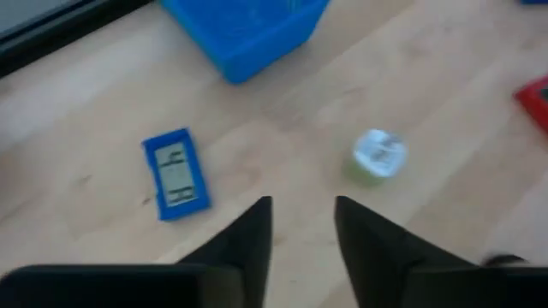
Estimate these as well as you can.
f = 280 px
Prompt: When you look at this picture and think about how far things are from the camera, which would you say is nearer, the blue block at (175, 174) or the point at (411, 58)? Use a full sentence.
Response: Checking the blue block at (175, 174) against the point at (411, 58), the one with less depth is the blue block at (175, 174).

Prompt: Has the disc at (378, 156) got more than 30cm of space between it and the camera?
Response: no

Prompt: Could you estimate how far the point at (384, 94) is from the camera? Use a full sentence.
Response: Looking through the camera, the point at (384, 94) is about 23.6cm away.

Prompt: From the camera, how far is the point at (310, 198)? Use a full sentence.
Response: The point at (310, 198) sits 20.7cm from the camera.

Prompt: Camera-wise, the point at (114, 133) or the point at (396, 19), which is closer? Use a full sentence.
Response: Of the point at (396, 19) and the point at (114, 133), the one nearer the lens is the point at (114, 133).

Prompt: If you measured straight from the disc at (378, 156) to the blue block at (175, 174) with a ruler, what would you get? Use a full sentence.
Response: Taking depth into account, the disc at (378, 156) and the blue block at (175, 174) are 14.5cm apart.

